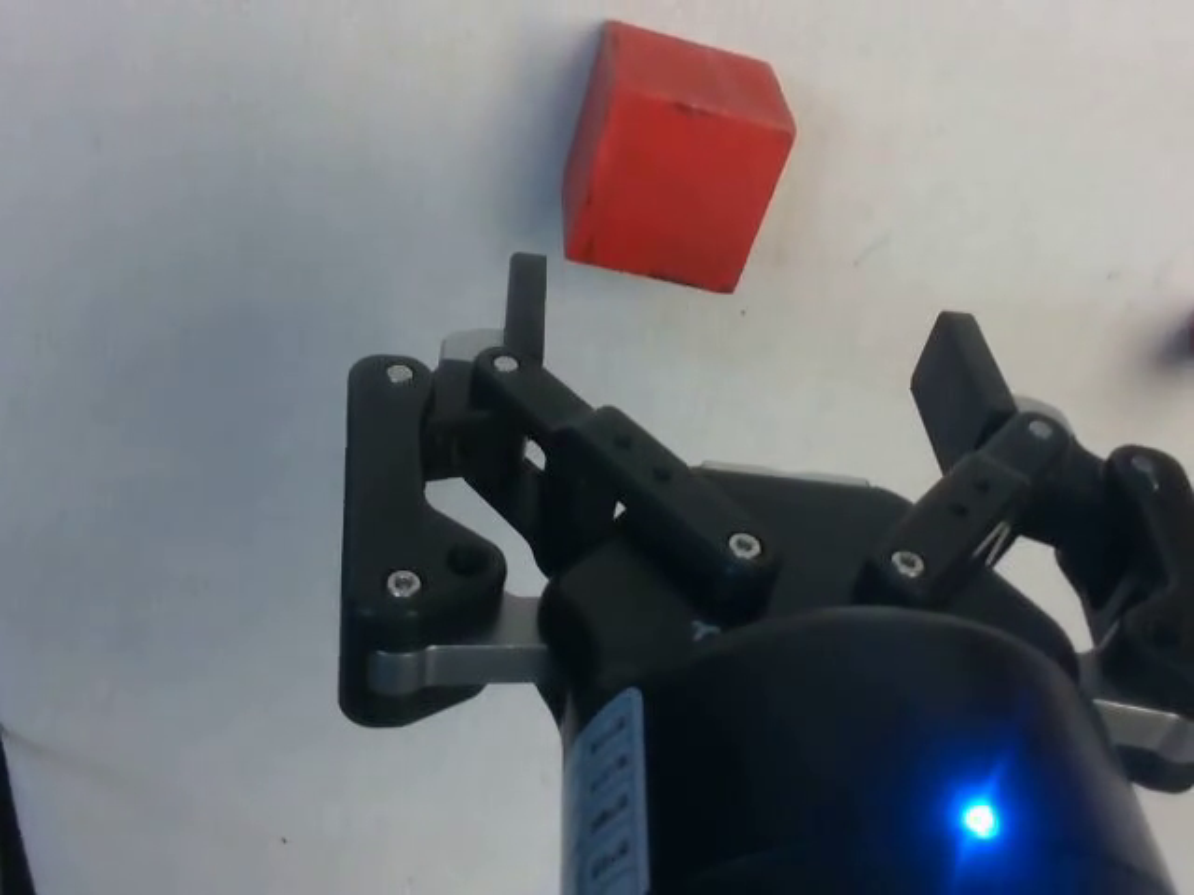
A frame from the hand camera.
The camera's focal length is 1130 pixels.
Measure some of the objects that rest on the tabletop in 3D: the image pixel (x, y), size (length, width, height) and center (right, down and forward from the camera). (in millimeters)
1. red block: [680, 151]; [50, 50, 51]; [19, -83, 317] mm

